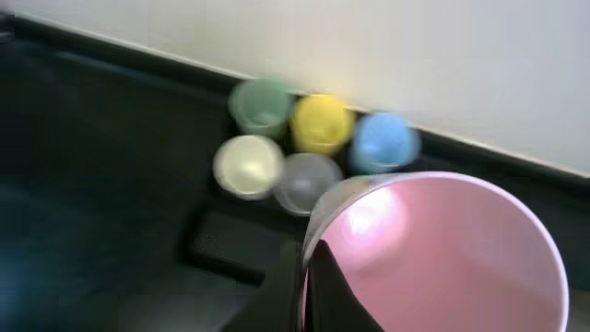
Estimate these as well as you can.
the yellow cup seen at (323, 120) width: 3.4 inches
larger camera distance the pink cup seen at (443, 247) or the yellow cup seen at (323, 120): the yellow cup
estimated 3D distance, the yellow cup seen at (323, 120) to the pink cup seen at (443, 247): 12.2 inches
